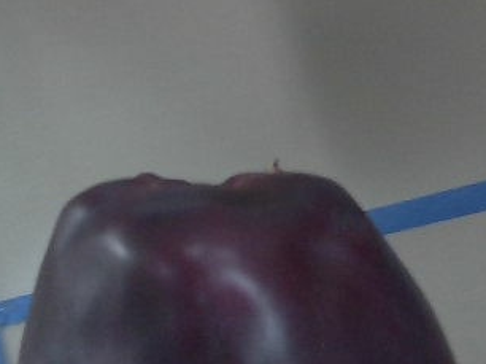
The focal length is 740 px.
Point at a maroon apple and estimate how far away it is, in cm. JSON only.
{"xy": [237, 355], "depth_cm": 12.7}
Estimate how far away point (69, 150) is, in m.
0.269
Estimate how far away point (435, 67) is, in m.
0.241
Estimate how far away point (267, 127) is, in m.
0.254
